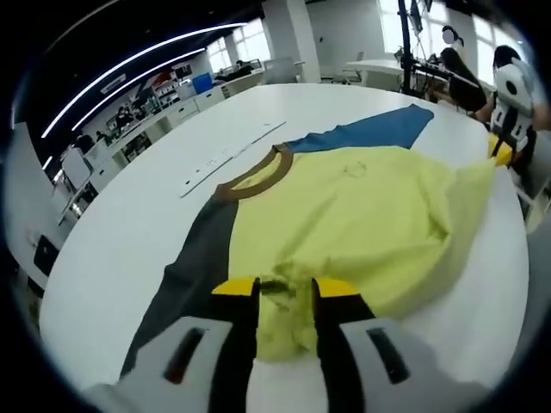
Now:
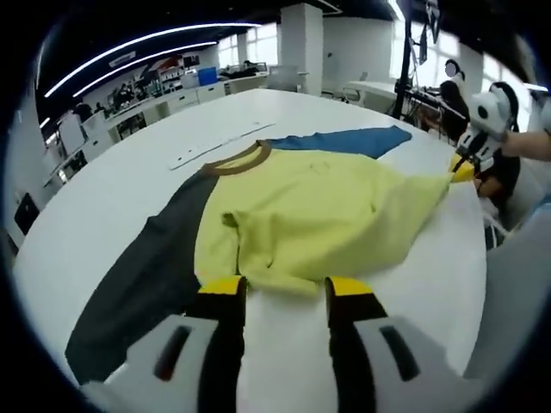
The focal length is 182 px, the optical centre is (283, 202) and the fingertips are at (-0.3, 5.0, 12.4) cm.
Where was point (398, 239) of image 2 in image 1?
[460, 248]
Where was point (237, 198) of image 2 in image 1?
[267, 227]
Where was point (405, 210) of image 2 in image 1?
[464, 211]
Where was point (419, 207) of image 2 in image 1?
[474, 204]
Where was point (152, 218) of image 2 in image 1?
[170, 266]
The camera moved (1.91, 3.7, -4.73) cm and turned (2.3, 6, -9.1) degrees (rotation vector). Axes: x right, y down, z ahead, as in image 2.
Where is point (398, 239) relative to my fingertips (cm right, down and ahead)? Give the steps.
In image 1: (460, 248)
Lens distortion: too large to triangulate
Estimated depth ≈ 17.2 cm
Right of the camera ≈ 13.0 cm
Down from the camera ≈ 4.2 cm
From the fingertips = (right, down, depth) − fingertips = (13.0, 4.2, 17.2) − (-0.3, 5.0, 12.4) = (13.3, -0.8, 4.8) cm
Between the fingers? no
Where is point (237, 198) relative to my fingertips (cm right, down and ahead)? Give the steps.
In image 1: (267, 227)
Lens distortion: small
Corrected for the turn = (267, 227) rotated by (-2.3, -6, 9.1) degrees = (243, 230)
Parallax in y = 230 − 198 = 32 px
Pixels from centre = 230 − 202 = 28 px
Depth = (focal length × move down − pixels from centre × move ahead) / parallax = (182 × 3.7 − 28 × (-4.73)) / 32 = (673.4 − (-132.44)) / 32 = 805.84 / 32 = 25.2 cm
Right of the camera = (x − centre x) × depth / focal length = (237 − 283) × 25.2 / 182 = -6.4 cm
Down from the camera = (y − centre y) × depth / focal length = (198 − 202) × 25.2 / 182 = -0.6 cm
From the fingertips = (right, down, depth) − fingertips = (-6.4, -0.6, 25.2) − (-0.3, 5.0, 12.4) = (-6.1, -5.6, 12.8) cm
Between the fingers? no
